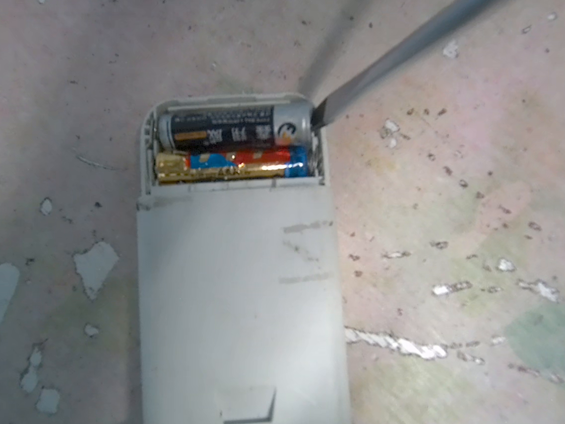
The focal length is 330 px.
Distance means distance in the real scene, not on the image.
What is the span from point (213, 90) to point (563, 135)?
108 mm

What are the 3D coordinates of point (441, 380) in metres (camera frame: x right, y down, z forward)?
(0.046, 0.047, 0.098)

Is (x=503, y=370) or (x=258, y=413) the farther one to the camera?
(x=503, y=370)

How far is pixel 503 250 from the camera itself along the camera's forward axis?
0.11 meters

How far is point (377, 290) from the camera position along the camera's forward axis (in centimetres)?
10.2

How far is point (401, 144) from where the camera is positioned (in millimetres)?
110

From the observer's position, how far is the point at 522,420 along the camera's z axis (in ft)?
0.32

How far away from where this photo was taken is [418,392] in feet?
0.32

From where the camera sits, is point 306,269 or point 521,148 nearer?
point 306,269

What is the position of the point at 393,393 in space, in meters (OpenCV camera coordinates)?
(0.033, 0.050, 0.096)

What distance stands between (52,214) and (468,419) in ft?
0.46

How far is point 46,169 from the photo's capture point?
0.11m

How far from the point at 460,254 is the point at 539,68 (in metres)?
0.06

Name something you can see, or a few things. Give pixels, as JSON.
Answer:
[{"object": "remote", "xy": [239, 318]}]

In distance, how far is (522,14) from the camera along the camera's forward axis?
12.0cm

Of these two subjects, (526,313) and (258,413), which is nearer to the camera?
(258,413)

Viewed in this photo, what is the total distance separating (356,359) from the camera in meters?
0.10
